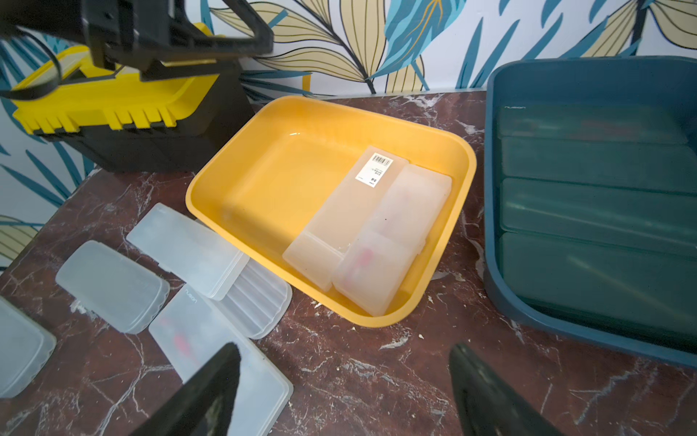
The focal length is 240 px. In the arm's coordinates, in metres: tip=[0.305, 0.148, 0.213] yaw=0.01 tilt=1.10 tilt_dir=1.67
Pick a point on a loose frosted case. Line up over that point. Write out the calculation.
Loose frosted case: pixel (260, 382)
Spot straight below the gripper: (378, 386)
Gap right in the image: about -0.122 m
Gap up in the image: about 0.003 m
Image right, in the arm's axes = (cos(yaw), sin(yaw)) = (cos(0.01), sin(0.01)) = (1.000, 0.010)
Image up, in the arm's axes = (-sin(yaw), cos(yaw)) = (-0.010, 1.000)
Move = gap right * image right + gap up * image up = -0.122 * (1.000, 0.010) + 0.003 * (-0.010, 1.000) = (-0.122, 0.002) m
New position = tip + move = (0.305, 0.148) + (-0.122, 0.002) = (0.183, 0.150) m
Length of the move = sqrt((-0.122)^2 + 0.002^2) = 0.122 m
Lined up before the move (within 0.02 m)? 0.122 >= 0.02, so no
